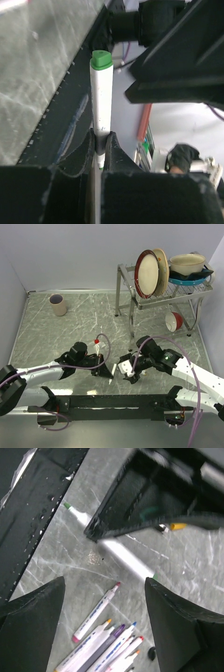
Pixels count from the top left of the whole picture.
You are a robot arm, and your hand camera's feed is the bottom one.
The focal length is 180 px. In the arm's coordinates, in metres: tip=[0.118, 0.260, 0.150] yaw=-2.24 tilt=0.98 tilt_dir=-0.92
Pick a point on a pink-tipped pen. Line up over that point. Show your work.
Pink-tipped pen: pixel (96, 611)
Where the gripper would land: (75, 575)
Gap right in the image ≈ 0.031 m
Gap up in the image ≈ -0.056 m
Image right, in the arm's axes = (cos(yaw), sin(yaw)) = (cos(-2.24), sin(-2.24)) = (-0.620, -0.784)
Image up, in the arm's axes = (-sin(yaw), cos(yaw)) = (0.784, -0.620)
Move = gap right * image right + gap up * image up = 0.031 * (-0.620, -0.784) + (-0.056) * (0.784, -0.620) = (-0.063, 0.010) m
New position = tip + move = (0.118, 0.260) + (-0.063, 0.010) = (0.055, 0.270) m
Distance to move = sqrt((-0.063)^2 + 0.010^2) = 0.064 m
Lined up before the move (within 0.02 m)? 0.064 >= 0.02, so no
